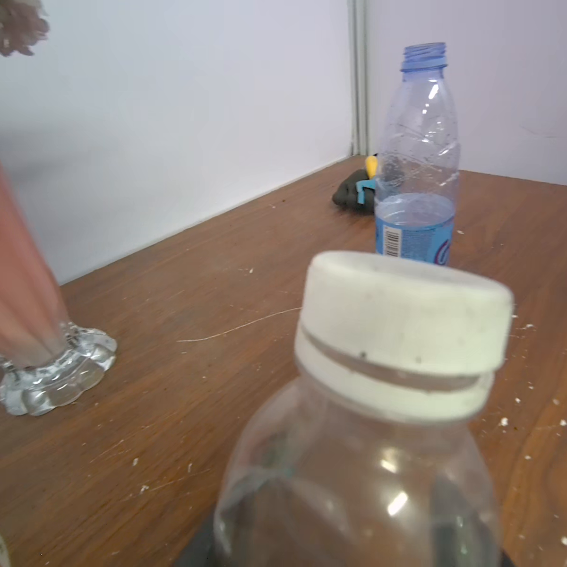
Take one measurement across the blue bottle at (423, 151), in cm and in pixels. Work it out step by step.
Real size ≈ 6.1 cm
Edges: (381, 148), (459, 155)
Size in the image = √((459 - 381)² + (155 - 148)²) = 78 px
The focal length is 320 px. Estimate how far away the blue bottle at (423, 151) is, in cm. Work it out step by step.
Depth = focal length × real size / size in the image = 320 × 6.1 / 78 = 25.0 cm
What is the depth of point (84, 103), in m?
0.401
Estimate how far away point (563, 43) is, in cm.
45.8
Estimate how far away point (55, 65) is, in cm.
37.3
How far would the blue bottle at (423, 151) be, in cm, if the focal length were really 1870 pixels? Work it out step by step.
Depth = focal length × real size / size in the image = 1870 × 6.1 / 78 = 146.2 cm
